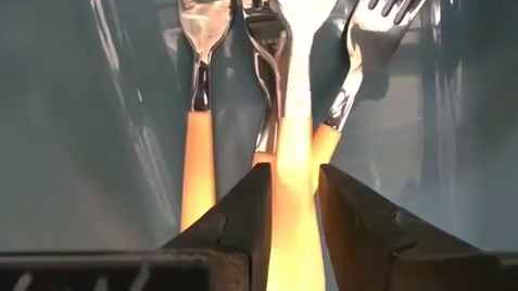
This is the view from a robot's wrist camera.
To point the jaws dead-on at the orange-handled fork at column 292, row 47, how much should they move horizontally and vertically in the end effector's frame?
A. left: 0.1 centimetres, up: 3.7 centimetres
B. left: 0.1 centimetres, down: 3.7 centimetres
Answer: A
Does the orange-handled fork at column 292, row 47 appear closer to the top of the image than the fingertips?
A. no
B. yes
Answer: B
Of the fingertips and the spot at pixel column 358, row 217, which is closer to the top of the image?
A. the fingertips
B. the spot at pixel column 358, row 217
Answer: A
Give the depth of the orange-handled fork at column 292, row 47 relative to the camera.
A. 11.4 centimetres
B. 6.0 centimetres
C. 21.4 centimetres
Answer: A
